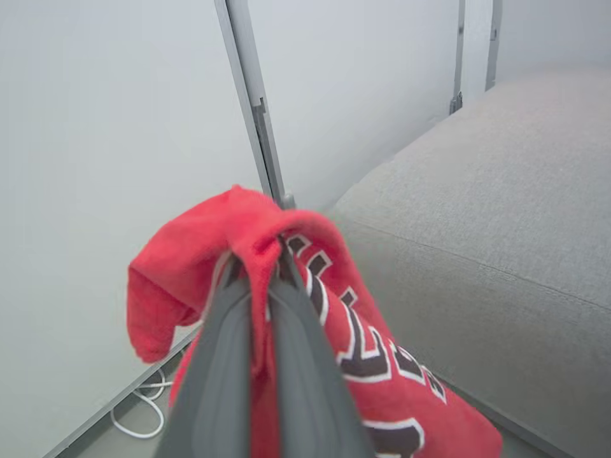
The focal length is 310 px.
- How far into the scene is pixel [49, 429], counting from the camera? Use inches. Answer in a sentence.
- Pixel [49, 429] lies at roughly 20.0 in from the camera.
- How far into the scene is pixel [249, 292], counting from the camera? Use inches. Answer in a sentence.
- Pixel [249, 292] lies at roughly 2.9 in from the camera.
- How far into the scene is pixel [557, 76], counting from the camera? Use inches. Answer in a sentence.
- Pixel [557, 76] lies at roughly 32.5 in from the camera.
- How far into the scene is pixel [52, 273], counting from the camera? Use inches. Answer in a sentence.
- Pixel [52, 273] lies at roughly 17.9 in from the camera.
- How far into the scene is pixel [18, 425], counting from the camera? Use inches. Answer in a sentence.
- Pixel [18, 425] lies at roughly 18.4 in from the camera.
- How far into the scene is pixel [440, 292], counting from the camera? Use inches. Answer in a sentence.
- Pixel [440, 292] lies at roughly 17.0 in from the camera.
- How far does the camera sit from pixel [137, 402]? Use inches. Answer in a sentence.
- Seen from the camera, pixel [137, 402] lies at a depth of 25.9 in.
